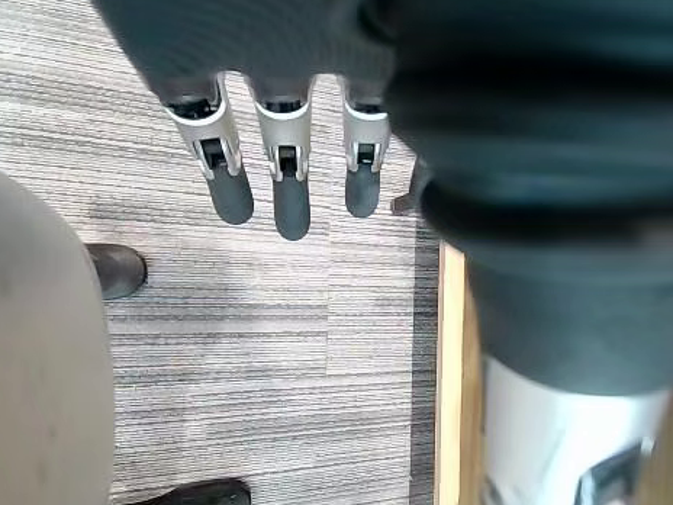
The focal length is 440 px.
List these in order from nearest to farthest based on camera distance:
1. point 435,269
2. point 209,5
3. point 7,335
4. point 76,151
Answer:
1. point 209,5
2. point 7,335
3. point 76,151
4. point 435,269

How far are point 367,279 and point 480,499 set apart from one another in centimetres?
31.4

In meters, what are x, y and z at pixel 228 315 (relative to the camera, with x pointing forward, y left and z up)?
(0.533, 0.134, -0.080)

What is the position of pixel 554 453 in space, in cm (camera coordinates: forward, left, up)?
(6.1, -3.2, -2.9)

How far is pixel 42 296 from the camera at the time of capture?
0.12m

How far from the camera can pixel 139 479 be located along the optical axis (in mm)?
485

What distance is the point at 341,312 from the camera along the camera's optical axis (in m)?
0.59

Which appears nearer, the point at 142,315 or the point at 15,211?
the point at 15,211

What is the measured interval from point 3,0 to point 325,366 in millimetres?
548

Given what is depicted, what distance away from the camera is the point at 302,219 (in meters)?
0.18

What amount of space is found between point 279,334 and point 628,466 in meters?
0.51

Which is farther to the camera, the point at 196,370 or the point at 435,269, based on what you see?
the point at 435,269

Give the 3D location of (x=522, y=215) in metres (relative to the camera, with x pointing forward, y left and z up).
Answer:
(0.054, -0.023, 0.004)

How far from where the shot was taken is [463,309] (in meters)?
0.54

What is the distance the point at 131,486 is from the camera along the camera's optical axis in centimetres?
48.1

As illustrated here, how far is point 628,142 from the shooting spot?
0.150 ft

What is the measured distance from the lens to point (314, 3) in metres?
0.06

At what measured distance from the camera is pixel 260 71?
0.08 m

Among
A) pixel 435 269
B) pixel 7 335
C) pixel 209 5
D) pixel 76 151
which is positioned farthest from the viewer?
pixel 435 269

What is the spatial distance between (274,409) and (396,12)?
1.806ft

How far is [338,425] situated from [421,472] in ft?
0.52

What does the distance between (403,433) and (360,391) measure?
0.320ft
